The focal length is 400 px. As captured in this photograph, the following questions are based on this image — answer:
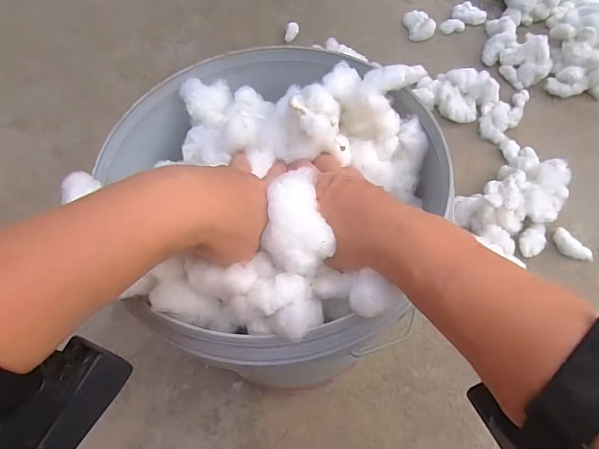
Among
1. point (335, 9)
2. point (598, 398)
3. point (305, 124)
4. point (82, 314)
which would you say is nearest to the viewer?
point (598, 398)

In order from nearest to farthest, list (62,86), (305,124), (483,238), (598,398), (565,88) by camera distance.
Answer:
1. (598,398)
2. (305,124)
3. (483,238)
4. (565,88)
5. (62,86)

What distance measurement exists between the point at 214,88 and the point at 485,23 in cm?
90.4

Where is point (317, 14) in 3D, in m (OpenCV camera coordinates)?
(0.048, -0.571, 1.094)

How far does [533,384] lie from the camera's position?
0.173 m

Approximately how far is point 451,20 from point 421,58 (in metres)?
0.135

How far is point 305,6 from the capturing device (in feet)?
3.668

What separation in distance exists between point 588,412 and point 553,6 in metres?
1.189

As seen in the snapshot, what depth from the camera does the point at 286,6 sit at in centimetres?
113.0

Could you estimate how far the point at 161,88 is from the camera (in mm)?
398

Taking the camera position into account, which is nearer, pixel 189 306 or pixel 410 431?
pixel 189 306

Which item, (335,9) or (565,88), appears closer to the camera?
(565,88)

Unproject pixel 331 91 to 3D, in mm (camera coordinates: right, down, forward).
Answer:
(29, -122, 367)

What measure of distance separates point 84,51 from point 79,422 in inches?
44.27

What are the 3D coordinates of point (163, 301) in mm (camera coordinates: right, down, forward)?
(-90, 51, 267)

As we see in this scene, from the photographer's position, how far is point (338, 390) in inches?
23.34

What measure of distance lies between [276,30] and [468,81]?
1.690ft

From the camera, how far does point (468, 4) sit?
1.058m

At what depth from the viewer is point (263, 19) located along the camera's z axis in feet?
3.623

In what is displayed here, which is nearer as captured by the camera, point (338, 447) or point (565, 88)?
point (338, 447)

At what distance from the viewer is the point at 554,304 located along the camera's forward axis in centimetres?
18.6

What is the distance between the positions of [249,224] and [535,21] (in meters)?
1.141

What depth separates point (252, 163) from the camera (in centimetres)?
35.8
